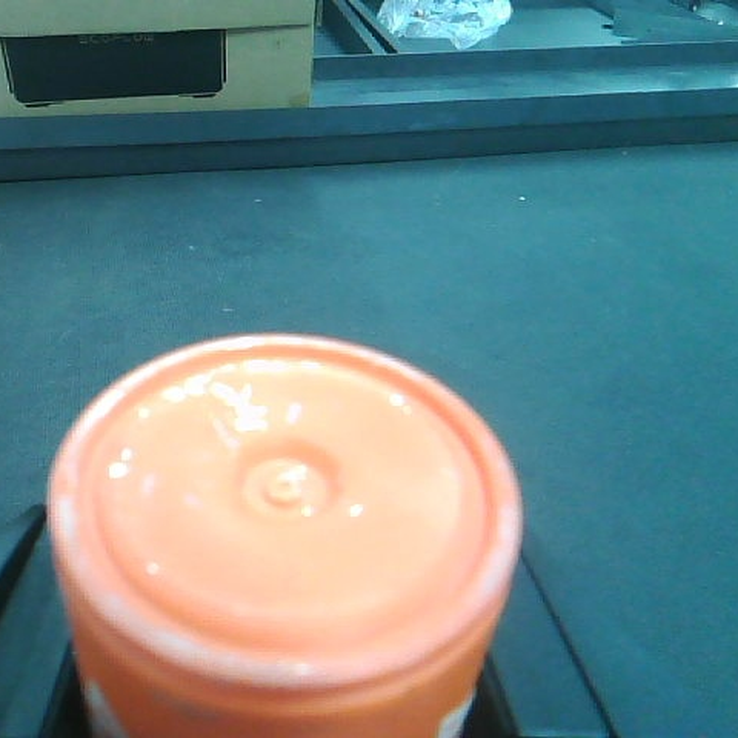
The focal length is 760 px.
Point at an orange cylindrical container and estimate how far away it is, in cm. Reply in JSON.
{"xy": [285, 515], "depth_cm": 8.1}
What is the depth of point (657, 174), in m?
0.948
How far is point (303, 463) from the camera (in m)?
0.087
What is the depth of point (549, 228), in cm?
84.2
